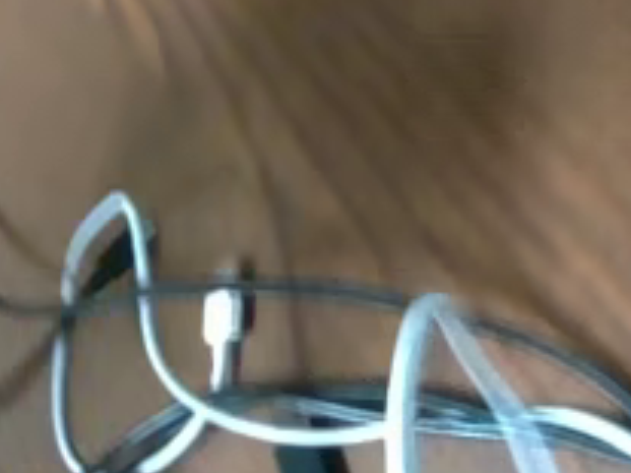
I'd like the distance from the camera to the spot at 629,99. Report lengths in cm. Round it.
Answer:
About 27 centimetres.
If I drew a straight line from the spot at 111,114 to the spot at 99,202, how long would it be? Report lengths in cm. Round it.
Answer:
Close to 4 centimetres.
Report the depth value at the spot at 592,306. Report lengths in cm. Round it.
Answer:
That's 25 centimetres.
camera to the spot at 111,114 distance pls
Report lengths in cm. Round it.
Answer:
That's 41 centimetres.
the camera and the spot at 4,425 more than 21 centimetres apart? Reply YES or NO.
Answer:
YES
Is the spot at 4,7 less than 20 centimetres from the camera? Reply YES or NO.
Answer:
NO
